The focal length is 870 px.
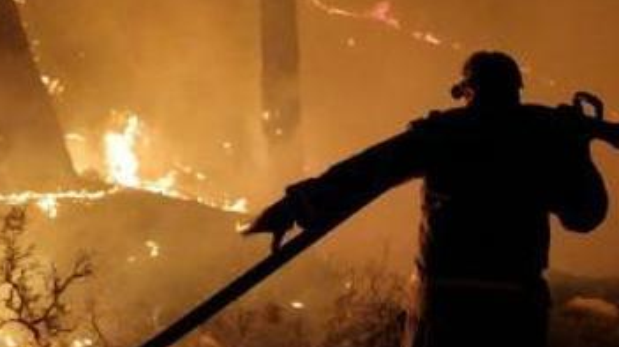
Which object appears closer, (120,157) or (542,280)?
(542,280)

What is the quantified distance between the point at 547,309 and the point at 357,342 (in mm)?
3070

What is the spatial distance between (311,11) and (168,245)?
10.1 metres

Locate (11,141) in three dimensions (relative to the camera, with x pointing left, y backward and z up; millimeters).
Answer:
(3106, -9706, 327)

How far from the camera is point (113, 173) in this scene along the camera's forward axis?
545 inches

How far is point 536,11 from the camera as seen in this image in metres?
18.6

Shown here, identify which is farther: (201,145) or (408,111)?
(408,111)

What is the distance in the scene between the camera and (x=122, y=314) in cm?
890

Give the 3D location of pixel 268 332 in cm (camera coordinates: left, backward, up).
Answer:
(38, -840, -152)

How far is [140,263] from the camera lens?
374 inches

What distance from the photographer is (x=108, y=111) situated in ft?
48.5

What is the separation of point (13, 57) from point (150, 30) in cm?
645

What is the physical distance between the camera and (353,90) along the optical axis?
62.4 ft

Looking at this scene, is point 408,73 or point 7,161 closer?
point 7,161

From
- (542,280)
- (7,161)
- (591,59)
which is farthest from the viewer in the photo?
(591,59)

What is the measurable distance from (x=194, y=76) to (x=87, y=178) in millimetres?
6425

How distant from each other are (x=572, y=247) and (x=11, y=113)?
11332mm

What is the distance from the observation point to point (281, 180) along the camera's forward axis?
504 inches

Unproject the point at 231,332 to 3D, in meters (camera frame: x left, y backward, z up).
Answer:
(0.72, -8.30, -1.50)

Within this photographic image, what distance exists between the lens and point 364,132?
62.5 feet

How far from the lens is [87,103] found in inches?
577

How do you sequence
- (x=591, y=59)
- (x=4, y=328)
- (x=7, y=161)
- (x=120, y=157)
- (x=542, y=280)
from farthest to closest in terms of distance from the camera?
1. (x=591, y=59)
2. (x=120, y=157)
3. (x=7, y=161)
4. (x=4, y=328)
5. (x=542, y=280)

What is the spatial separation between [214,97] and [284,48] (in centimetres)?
437
